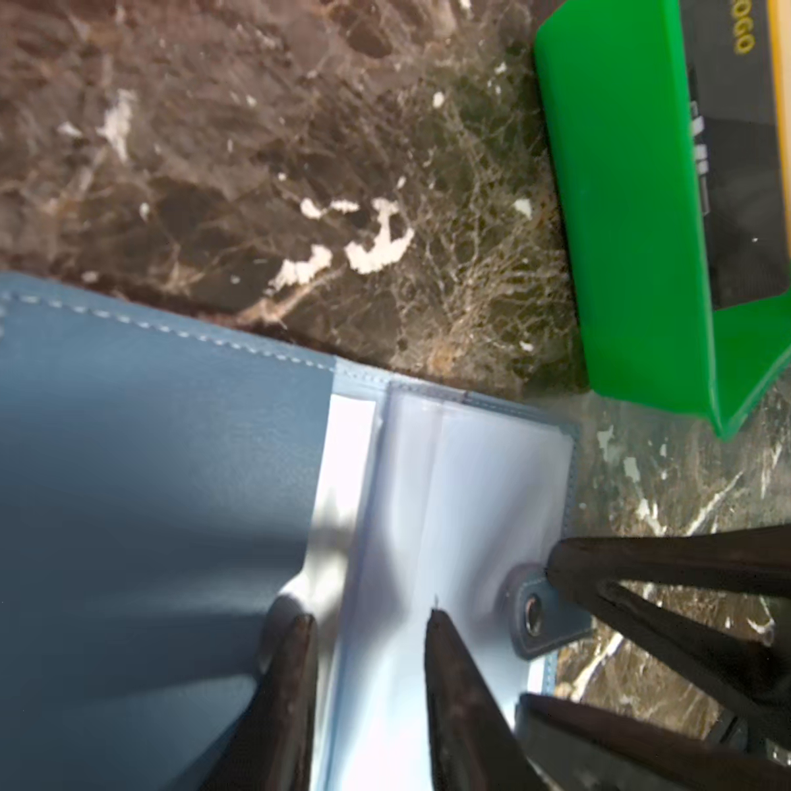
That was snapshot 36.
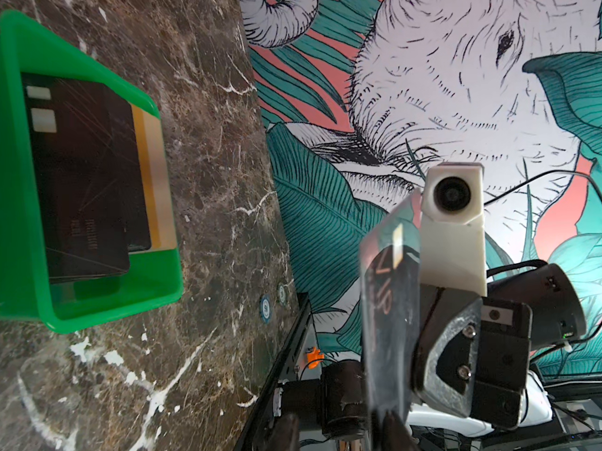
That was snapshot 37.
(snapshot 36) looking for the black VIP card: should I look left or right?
right

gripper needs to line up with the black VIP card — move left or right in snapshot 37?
left

